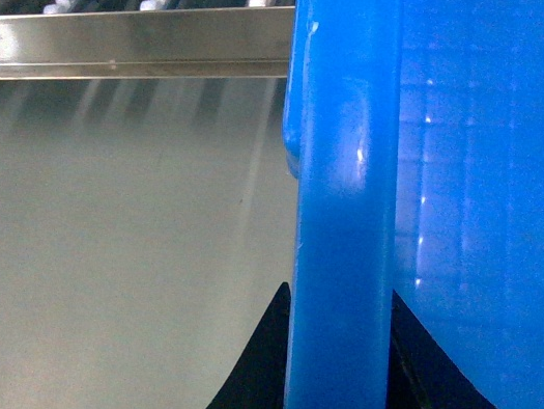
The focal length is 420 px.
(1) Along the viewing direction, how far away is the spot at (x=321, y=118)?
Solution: about 7.1 cm
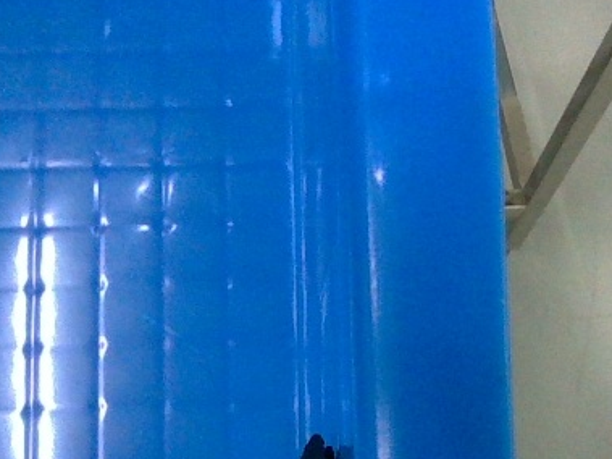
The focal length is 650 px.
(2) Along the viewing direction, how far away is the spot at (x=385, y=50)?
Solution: about 7.3 cm
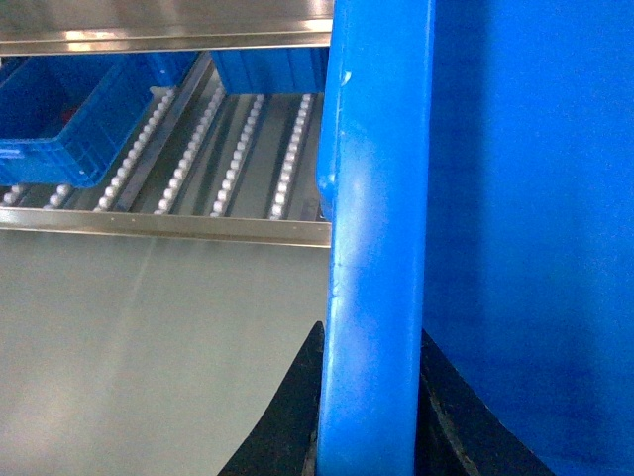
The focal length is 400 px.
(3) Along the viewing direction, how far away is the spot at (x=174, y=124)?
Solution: about 113.8 cm
